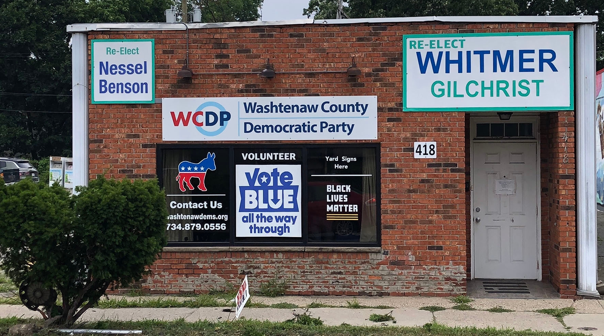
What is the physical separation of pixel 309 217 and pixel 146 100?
2914 mm

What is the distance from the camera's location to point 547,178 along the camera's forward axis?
31.7 feet

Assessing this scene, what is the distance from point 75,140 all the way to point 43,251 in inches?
118

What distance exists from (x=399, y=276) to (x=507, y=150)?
278cm

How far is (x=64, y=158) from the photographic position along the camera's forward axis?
20.2 metres

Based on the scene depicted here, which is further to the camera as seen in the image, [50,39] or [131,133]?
[50,39]

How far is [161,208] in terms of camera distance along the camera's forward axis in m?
7.18

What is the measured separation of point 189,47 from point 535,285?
6.27 meters

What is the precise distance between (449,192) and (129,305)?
465 cm

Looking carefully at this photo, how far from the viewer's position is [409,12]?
29418 millimetres

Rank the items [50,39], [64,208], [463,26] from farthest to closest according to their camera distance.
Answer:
[50,39] → [463,26] → [64,208]

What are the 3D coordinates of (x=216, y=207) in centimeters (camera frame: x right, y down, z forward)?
(-124, 58, 934)

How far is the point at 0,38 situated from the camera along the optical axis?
3793 centimetres

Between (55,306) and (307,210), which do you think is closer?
(55,306)

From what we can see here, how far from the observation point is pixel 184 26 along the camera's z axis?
29.9 ft

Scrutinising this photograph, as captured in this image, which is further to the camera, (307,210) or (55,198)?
(307,210)

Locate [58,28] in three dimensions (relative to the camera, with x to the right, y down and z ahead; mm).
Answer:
(-14719, -8427, 38839)

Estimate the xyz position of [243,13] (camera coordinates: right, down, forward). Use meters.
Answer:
(-4.98, -13.24, 54.39)

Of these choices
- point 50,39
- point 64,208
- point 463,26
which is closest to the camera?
point 64,208

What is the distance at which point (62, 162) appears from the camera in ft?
67.0

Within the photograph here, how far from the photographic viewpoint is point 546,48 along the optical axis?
8.70 meters

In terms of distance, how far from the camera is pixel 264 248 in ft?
30.0

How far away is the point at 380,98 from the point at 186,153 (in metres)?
2.94
